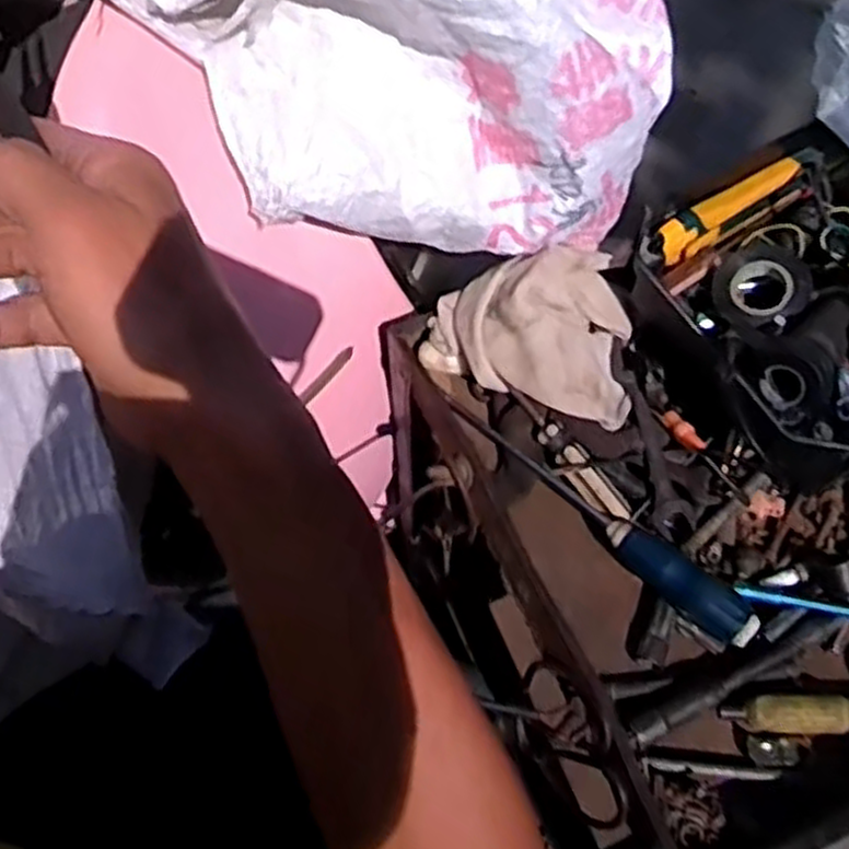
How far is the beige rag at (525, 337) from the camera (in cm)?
59.7
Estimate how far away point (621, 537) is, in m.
0.542
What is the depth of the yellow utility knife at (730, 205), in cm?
61.8
